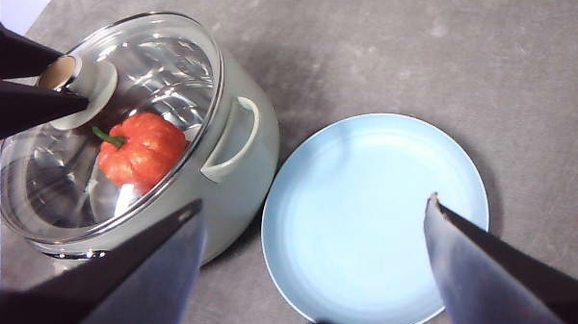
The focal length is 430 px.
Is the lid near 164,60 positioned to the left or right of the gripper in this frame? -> left
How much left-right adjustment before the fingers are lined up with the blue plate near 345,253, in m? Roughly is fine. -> 0.03 meters right
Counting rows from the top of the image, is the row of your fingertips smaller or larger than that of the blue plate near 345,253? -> smaller
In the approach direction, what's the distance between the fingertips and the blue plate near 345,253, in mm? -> 204 millimeters
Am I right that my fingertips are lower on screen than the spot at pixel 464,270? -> no
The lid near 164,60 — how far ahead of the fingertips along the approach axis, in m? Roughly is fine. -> 0.34 meters
